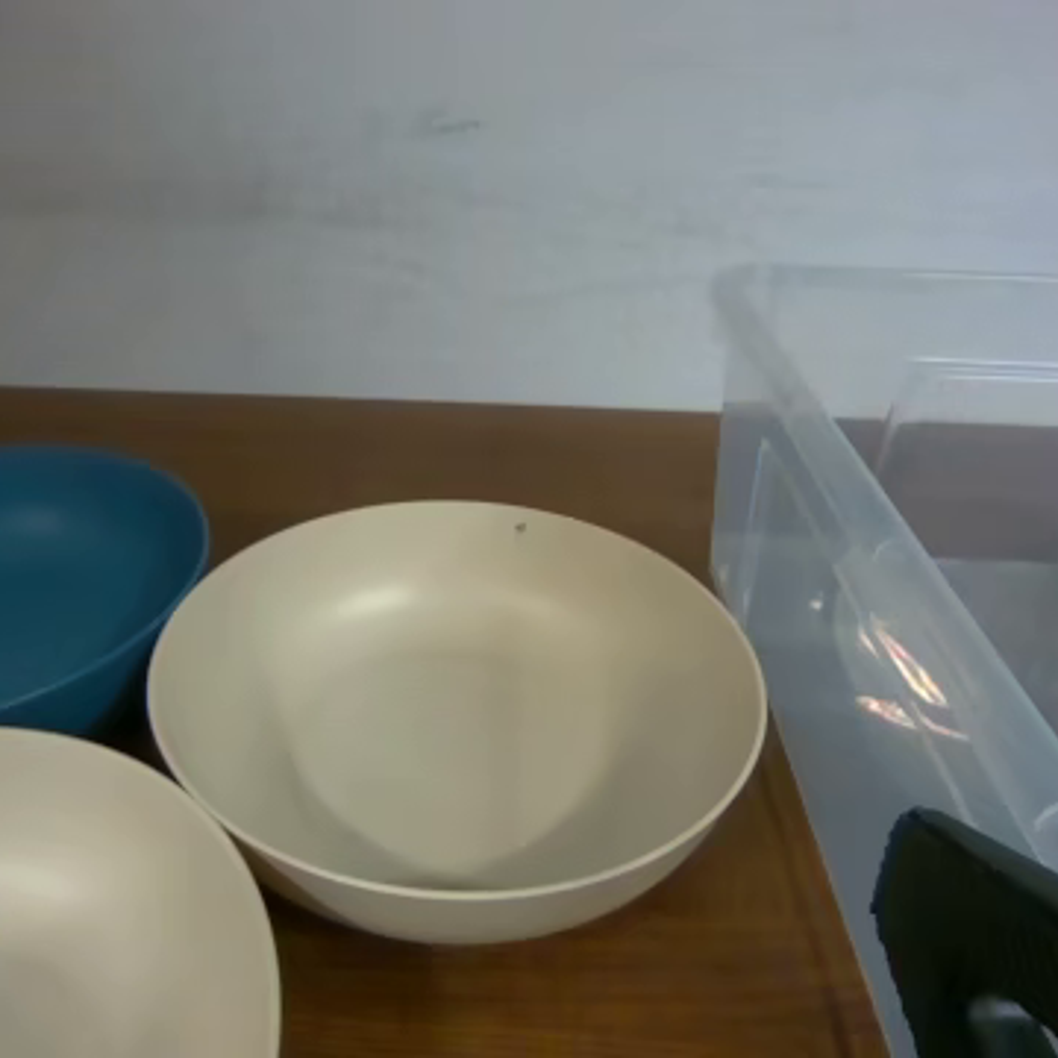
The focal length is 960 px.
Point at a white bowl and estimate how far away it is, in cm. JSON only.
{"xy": [462, 689], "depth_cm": 37.3}
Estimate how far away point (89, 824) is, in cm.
26.7
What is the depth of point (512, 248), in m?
0.575
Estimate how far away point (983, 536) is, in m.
0.423
